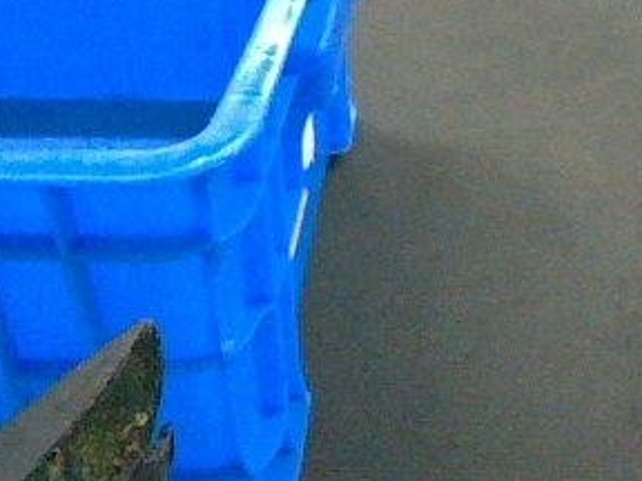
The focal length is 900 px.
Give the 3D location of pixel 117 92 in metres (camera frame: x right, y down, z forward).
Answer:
(-0.125, -0.094, 0.572)

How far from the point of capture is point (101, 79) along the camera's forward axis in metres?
0.567

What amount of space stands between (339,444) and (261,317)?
9.5cm

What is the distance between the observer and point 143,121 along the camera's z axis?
55.4 centimetres

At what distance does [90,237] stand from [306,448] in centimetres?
15.5

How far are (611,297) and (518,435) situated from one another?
0.100 meters

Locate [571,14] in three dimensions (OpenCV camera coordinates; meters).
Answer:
(0.211, -0.191, 0.720)

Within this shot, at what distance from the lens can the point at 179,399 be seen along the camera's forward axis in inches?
11.68

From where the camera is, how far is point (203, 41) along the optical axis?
1.777 ft

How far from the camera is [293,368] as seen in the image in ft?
1.138

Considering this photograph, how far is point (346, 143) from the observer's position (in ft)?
1.768

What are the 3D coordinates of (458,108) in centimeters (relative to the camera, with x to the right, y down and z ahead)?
(9.3, -9.0, 59.3)

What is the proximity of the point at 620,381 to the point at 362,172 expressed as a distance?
0.687 ft

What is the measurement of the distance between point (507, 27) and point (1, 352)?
0.529 meters

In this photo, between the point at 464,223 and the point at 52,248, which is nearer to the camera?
the point at 52,248

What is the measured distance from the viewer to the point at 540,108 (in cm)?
58.8

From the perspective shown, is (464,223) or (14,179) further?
(464,223)

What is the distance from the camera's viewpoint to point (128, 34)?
21.44 inches

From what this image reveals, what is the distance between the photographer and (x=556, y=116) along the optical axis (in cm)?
57.8

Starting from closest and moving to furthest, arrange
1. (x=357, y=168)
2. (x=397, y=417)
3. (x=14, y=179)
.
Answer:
(x=14, y=179) < (x=397, y=417) < (x=357, y=168)

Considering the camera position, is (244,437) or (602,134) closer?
(244,437)

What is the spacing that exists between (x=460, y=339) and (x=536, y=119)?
0.723ft

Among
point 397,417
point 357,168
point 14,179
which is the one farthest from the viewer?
point 357,168
